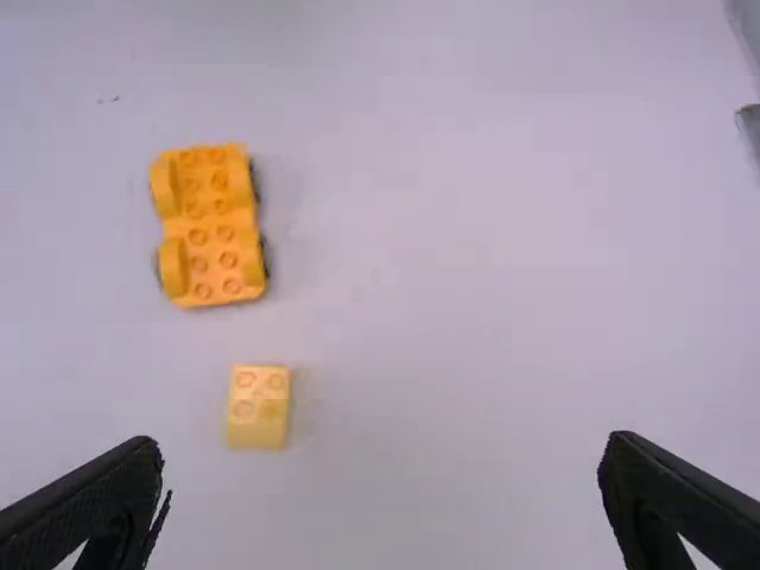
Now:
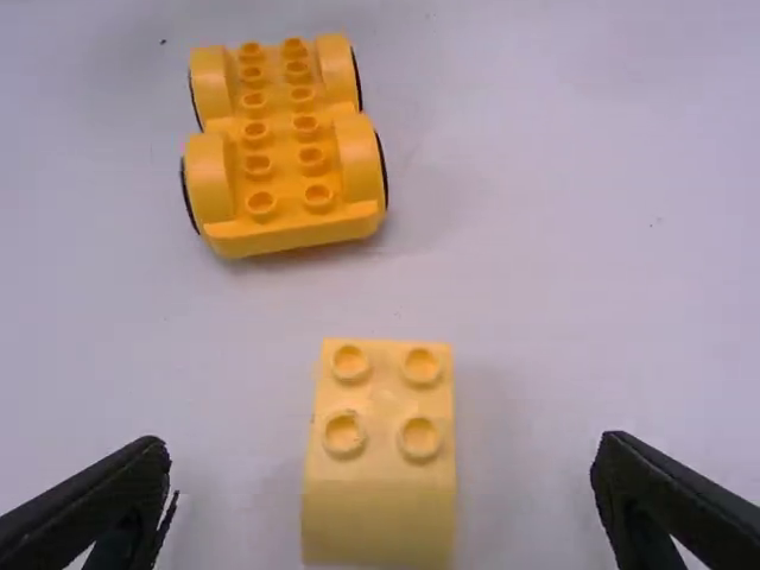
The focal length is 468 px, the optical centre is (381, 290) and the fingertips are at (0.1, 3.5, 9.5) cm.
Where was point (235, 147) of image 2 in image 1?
[183, 243]
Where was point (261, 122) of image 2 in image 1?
[197, 227]
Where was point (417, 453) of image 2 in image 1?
[270, 415]
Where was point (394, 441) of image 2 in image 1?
[262, 409]
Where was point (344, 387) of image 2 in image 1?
[242, 388]
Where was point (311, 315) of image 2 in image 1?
[230, 338]
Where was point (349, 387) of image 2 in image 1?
[244, 388]
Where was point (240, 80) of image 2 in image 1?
[182, 189]
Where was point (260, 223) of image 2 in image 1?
[201, 299]
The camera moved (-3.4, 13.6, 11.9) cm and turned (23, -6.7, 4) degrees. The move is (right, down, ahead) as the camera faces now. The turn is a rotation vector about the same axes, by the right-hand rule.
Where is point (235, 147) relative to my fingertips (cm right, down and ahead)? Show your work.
Match in image 1: (183, 243)
Lens distortion: small
Without the rotation = (183, 243) rotated by (-23, 6.7, -4) degrees = (242, 446)
Parallax in y = 446 - 147 = 299 px
Pixels from centre = 446 - 290 = 156 px
Depth = (focal length · move down - pixels from centre · move ahead) / parallax = (468 · 13.6 - 156 · 11.9) / 299 = (6364.8 - 1856.4) / 299 = 4508.4 / 299 = 15.1 cm
Right of the camera = (x - centre x) · depth / focal length = (235 - 381) · 15.1 / 468 = -4.7 cm
Down from the camera = (y - centre y) · depth / focal length = (147 - 290) · 15.1 / 468 = -4.6 cm
From the fingertips = (right, down, depth) - fingertips = (-4.7, -4.6, 15.1) - (0.1, 3.5, 9.5) = (-4.8, -8.1, 5.6) cm
Between the fingers? no
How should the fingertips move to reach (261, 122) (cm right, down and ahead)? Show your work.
Match in image 1: (197, 227)
Lens distortion: small
Without the rotation = (197, 227) rotated by (-23, 6.7, -4) degrees = (256, 428)
Parallax in y = 428 - 122 = 306 px
Pixels from centre = 428 - 290 = 138 px
Depth = (focal length · move down - pixels from centre · move ahead) / parallax = (468 · 13.6 - 138 · 11.9) / 306 = (6364.8 - 1642.2) / 306 = 4722.6 / 306 = 15.4 cm
Right of the camera = (x - centre x) · depth / focal length = (261 - 381) · 15.4 / 468 = -3.9 cm
Down from the camera = (y - centre y) · depth / focal length = (122 - 290) · 15.4 / 468 = -5.5 cm
From the fingertips = (right, down, depth) - fingertips = (-3.9, -5.5, 15.4) - (0.1, 3.5, 9.5) = (-4.0, -9.0, 5.9) cm
Between the fingers? no
